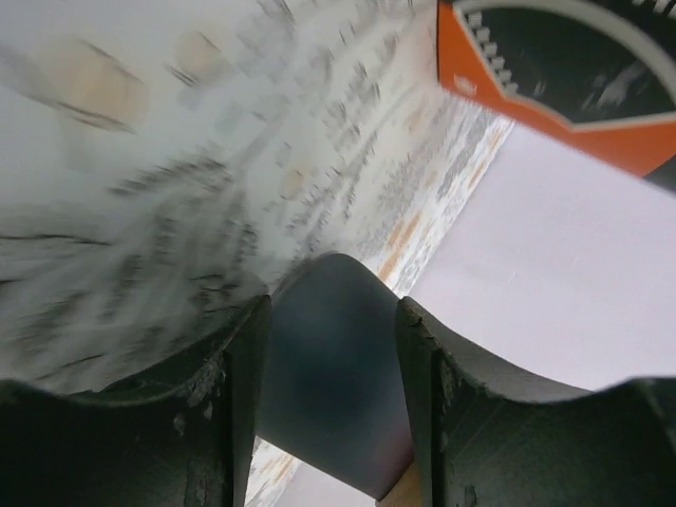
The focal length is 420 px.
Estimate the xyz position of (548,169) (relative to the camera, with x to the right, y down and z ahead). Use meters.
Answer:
(0.268, -0.108, 0.519)

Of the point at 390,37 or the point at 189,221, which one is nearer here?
the point at 189,221

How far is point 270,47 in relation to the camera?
0.273ft

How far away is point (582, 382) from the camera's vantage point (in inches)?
19.77

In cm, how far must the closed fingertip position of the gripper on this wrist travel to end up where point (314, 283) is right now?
2.0

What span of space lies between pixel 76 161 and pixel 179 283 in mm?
46

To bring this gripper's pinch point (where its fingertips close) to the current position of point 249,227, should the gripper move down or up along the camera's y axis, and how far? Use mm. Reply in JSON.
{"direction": "up", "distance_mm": 25}

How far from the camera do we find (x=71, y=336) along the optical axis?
0.081m

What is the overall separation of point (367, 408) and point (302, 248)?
6.5cm

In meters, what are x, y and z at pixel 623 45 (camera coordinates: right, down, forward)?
(0.076, -0.055, 0.108)

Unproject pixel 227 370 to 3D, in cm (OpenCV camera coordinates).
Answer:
(-2.5, 2.6, 9.4)

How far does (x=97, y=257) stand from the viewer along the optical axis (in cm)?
7.6

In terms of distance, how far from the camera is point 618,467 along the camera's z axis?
0.127ft

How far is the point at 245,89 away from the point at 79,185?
3.7 centimetres

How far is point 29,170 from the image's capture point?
0.186 ft

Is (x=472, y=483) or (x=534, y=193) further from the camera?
(x=534, y=193)

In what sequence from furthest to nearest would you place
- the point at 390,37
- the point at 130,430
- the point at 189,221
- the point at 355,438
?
the point at 355,438, the point at 390,37, the point at 189,221, the point at 130,430

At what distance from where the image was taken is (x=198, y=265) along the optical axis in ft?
0.346

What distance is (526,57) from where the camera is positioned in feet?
0.437

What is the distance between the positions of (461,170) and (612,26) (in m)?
0.267

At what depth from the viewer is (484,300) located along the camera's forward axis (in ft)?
1.770

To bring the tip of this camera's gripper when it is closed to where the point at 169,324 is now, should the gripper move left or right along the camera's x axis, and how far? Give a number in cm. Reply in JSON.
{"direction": "left", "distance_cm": 4.2}

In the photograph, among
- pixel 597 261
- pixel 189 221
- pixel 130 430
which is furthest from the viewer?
pixel 597 261

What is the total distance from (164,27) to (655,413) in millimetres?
76

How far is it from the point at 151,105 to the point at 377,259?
22.3cm

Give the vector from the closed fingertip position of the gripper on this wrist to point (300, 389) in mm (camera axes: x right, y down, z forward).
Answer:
(-11, 32, 3)

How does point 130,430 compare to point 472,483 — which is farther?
point 472,483
